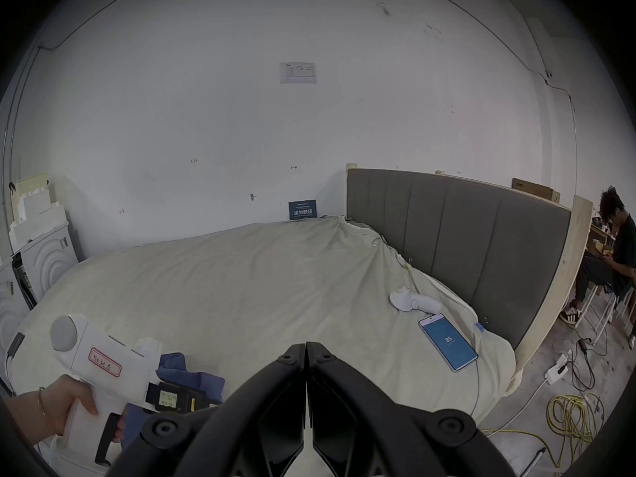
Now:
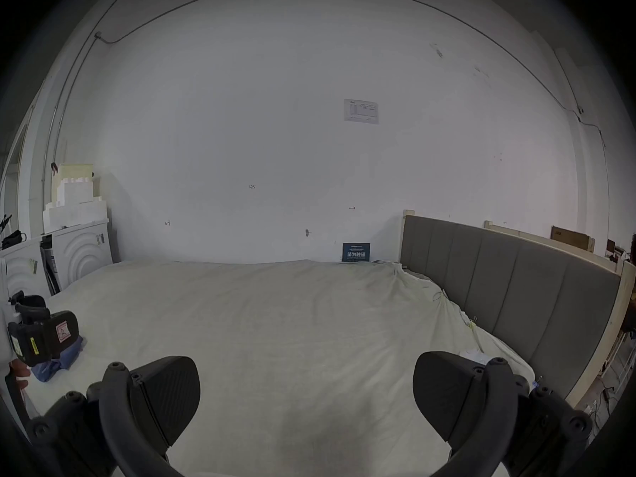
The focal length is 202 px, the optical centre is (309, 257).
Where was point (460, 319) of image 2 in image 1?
[396, 261]
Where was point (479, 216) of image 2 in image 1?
[429, 167]
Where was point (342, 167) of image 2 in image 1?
[280, 129]
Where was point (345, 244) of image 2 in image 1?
[291, 203]
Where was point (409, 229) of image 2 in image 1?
[351, 182]
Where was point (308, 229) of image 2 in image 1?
[253, 194]
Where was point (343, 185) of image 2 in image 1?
[282, 146]
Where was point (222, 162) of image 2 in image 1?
[164, 142]
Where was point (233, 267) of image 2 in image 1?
[185, 241]
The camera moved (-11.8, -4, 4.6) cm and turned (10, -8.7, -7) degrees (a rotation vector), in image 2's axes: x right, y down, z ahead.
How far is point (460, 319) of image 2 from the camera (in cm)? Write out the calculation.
In image 1: (396, 261)
Lens distortion: too large to triangulate
Depth by eye ≈ 49.9 cm
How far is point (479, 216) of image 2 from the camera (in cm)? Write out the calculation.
In image 1: (429, 167)
Lens distortion: too large to triangulate
Depth by eye ≈ 119.1 cm
